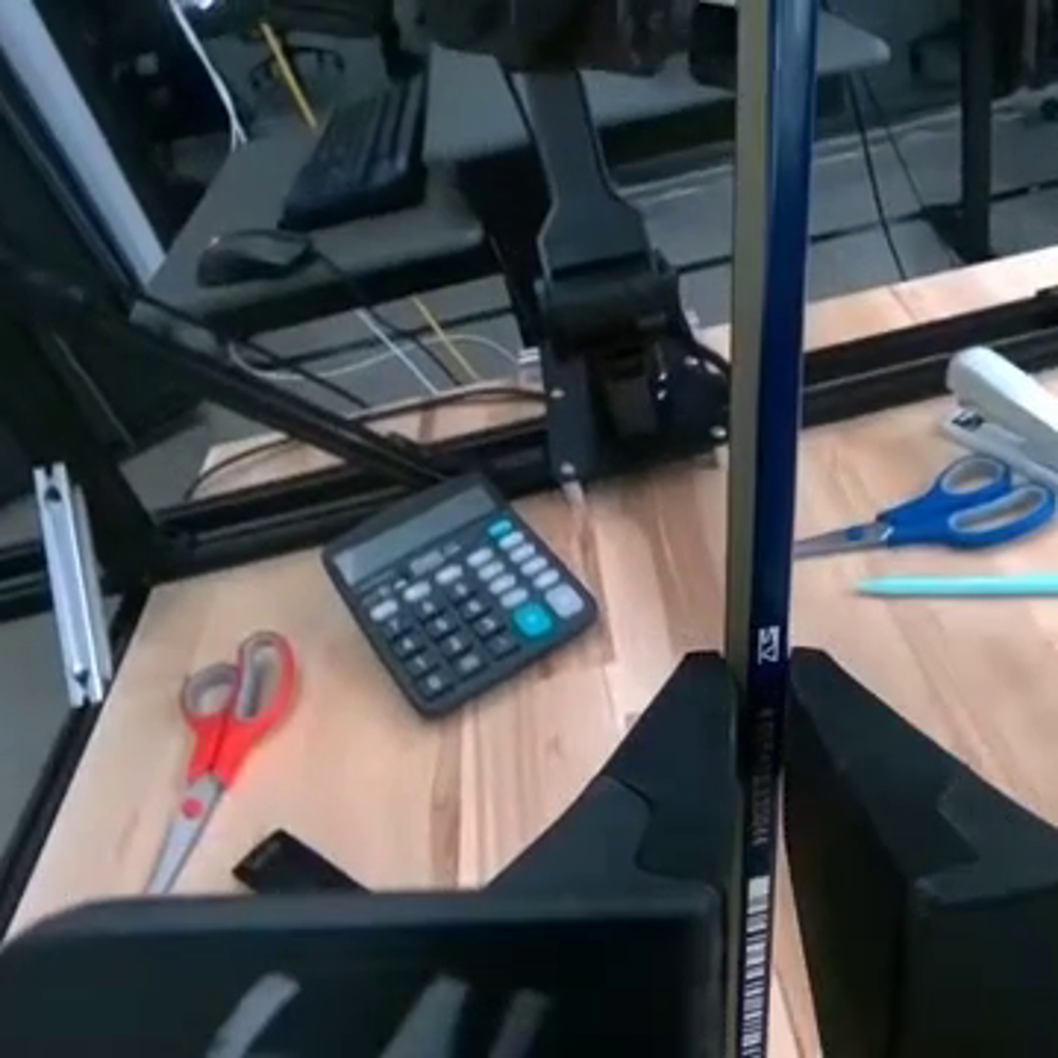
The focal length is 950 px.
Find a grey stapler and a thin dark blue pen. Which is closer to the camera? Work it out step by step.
Grey stapler: pixel (1033, 427), depth ≈ 58.3 cm
Thin dark blue pen: pixel (756, 354), depth ≈ 8.8 cm
Compare the depths: 8.8 < 58.3
Answer: thin dark blue pen
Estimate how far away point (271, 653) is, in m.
0.584
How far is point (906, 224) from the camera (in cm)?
295.7
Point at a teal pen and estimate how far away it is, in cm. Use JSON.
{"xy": [997, 583], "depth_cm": 52.7}
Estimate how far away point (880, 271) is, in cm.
272.7
